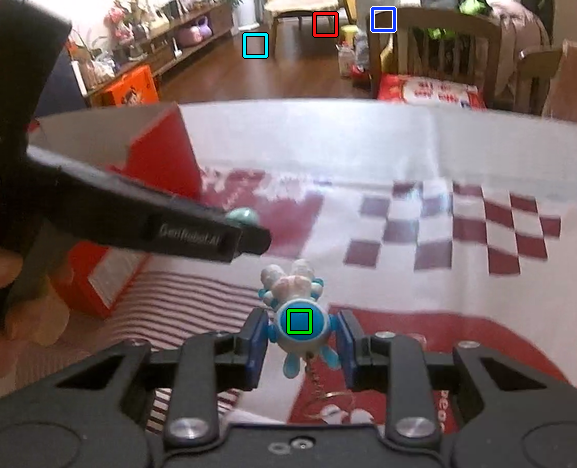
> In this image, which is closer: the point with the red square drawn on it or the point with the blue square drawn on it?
The point with the blue square drawn on it.
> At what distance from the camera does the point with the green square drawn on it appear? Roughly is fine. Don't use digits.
Fourteen centimetres.
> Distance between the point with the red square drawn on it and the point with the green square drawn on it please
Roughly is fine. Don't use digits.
Four hundred forty-four centimetres.
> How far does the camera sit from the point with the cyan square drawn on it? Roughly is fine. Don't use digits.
Three hundred sixty-six centimetres.
